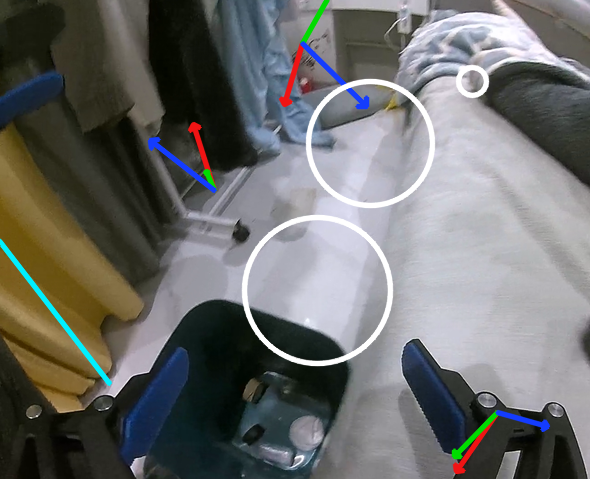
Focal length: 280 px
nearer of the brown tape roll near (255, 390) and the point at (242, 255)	brown tape roll near (255, 390)
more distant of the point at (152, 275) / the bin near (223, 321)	point at (152, 275)
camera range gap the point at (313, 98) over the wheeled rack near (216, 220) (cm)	42.9
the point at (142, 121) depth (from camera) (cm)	41.5
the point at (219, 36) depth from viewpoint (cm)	71.3
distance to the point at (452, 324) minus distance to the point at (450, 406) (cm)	7.2
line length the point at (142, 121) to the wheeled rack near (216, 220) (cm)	39.1
